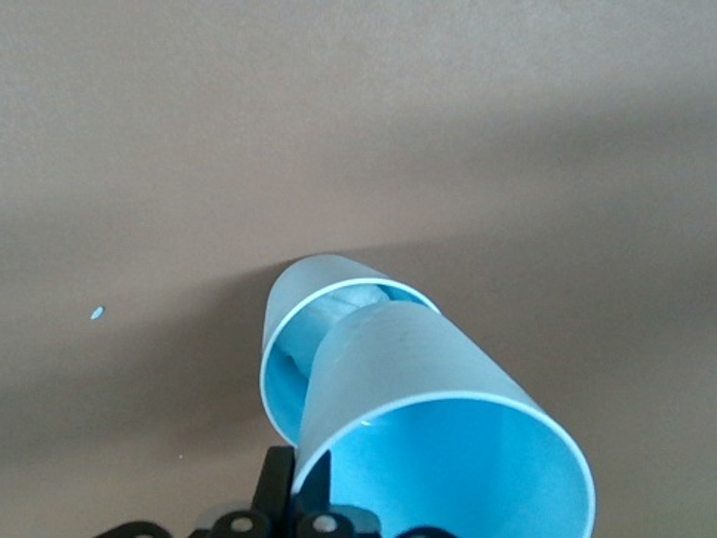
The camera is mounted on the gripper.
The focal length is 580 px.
* **estimated depth of the spot at (x=295, y=248):** 27.9 cm
* **the spot at (x=667, y=319) distance from viewpoint:** 34.3 cm
* **estimated depth of the spot at (x=18, y=323):** 25.8 cm
* **measured depth of the spot at (x=686, y=86):** 30.6 cm
* **depth at the spot at (x=445, y=43):** 27.1 cm
* **the spot at (x=341, y=76) distance to camera:** 26.4 cm
* **measured distance the spot at (x=341, y=76) to the spot at (x=445, y=43):** 5.1 cm
* **the spot at (x=169, y=454) range from camera:** 29.2 cm
